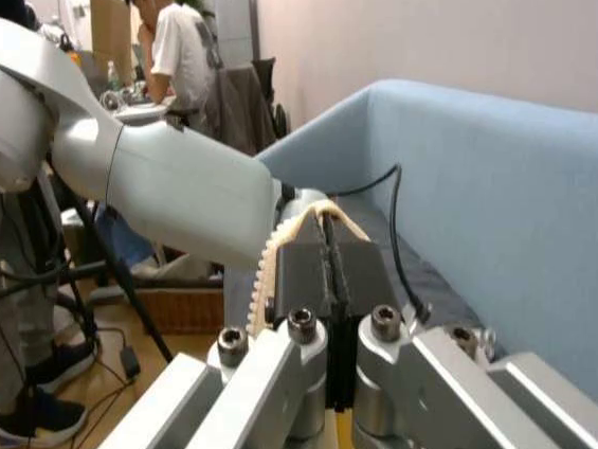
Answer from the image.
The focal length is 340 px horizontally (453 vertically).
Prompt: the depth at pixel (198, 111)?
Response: Depth: 186.7 cm.

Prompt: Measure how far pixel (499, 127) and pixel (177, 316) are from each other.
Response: I'd say 141.5 cm.

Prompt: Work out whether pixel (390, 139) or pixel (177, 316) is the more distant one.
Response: pixel (177, 316)

